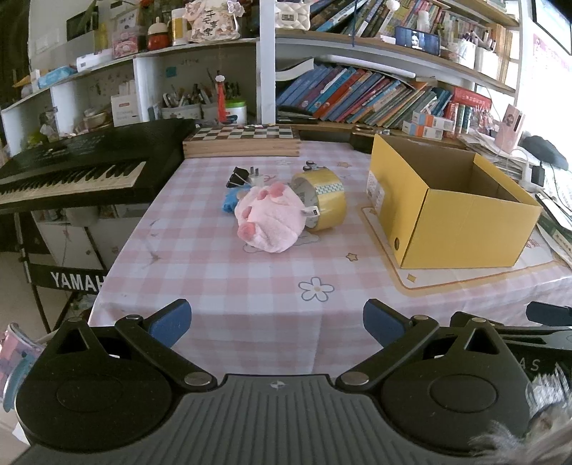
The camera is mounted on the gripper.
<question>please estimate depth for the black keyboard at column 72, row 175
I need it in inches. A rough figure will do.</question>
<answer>~22 in</answer>
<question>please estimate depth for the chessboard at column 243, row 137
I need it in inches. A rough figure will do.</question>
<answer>~24 in</answer>
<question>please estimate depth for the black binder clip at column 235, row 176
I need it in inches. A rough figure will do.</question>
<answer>~18 in</answer>
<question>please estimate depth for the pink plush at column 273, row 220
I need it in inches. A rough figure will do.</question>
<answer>~12 in</answer>
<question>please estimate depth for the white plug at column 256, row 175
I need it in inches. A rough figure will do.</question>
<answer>~18 in</answer>
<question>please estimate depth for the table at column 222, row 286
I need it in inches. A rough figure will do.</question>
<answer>~12 in</answer>
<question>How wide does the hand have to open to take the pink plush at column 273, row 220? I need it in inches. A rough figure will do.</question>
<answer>~4 in</answer>
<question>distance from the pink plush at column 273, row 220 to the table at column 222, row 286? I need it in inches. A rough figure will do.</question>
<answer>~4 in</answer>
